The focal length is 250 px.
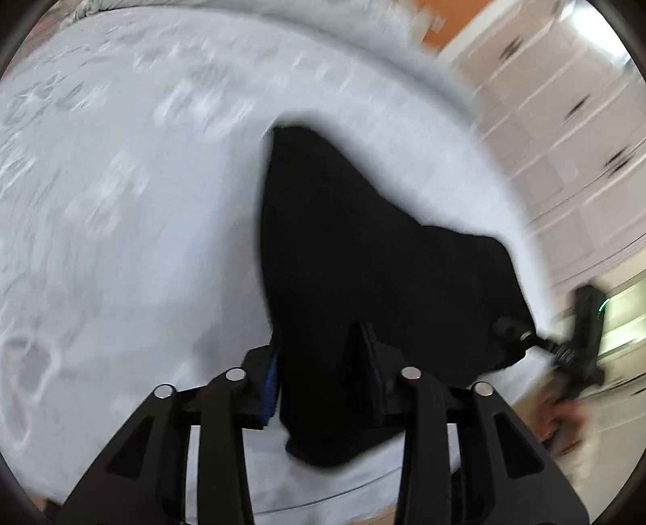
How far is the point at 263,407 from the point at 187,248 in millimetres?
135

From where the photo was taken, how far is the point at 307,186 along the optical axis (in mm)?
173

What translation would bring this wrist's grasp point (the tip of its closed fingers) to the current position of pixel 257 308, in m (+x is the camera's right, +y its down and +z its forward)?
(-0.044, -0.002, 0.039)

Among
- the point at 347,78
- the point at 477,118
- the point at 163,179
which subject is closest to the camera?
the point at 163,179

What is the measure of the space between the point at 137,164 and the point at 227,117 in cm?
11.6

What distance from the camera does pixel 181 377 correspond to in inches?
4.97

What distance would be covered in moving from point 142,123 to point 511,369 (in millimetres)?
608

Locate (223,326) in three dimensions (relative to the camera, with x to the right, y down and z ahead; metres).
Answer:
(-0.064, 0.042, 0.153)

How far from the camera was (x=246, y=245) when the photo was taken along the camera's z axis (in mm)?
184

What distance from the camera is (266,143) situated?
23.7 centimetres

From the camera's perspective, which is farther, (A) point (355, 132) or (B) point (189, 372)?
(A) point (355, 132)

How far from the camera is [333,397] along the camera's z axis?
0.345ft

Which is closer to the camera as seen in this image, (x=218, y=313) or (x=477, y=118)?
(x=218, y=313)

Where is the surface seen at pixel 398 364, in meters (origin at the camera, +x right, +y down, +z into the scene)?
(0.029, 0.039, 0.086)

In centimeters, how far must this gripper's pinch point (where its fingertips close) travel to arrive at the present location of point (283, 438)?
8.8

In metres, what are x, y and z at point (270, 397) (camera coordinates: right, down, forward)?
(-0.017, 0.045, 0.074)

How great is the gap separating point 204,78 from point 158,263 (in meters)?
0.27

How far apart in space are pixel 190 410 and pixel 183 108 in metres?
0.28

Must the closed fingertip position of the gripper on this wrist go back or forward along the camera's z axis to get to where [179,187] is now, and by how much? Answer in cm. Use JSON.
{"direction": "forward", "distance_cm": 4.4}

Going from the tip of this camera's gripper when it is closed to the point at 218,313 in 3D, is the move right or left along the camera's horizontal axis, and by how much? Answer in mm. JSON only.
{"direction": "left", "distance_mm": 68}

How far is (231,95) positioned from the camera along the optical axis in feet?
0.81

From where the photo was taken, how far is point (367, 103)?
40.4 cm

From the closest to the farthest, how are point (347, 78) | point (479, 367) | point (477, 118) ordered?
point (479, 367) → point (347, 78) → point (477, 118)

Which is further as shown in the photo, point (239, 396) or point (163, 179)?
point (163, 179)

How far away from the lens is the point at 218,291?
0.16 metres

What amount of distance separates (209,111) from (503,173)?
1773mm

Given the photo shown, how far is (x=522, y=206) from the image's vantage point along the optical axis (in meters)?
1.16
